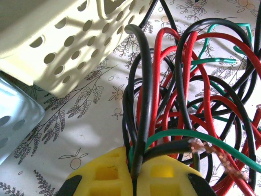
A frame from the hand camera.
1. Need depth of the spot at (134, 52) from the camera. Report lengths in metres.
0.152 m.
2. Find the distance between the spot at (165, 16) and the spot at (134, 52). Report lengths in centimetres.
5.5 cm.
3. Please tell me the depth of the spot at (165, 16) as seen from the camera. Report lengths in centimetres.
16.6 cm.
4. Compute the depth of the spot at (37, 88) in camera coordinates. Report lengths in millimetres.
138 mm.
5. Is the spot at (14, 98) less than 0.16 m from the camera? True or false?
True.
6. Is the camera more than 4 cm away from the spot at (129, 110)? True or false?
True.
